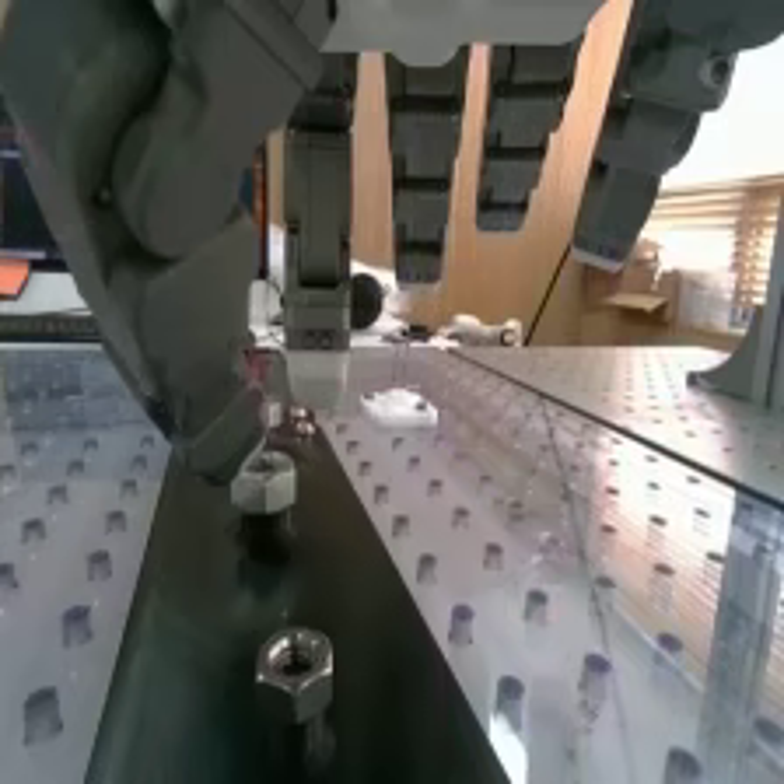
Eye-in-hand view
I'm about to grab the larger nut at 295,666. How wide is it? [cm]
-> 1.2 cm
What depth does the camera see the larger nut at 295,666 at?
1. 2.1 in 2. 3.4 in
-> 2
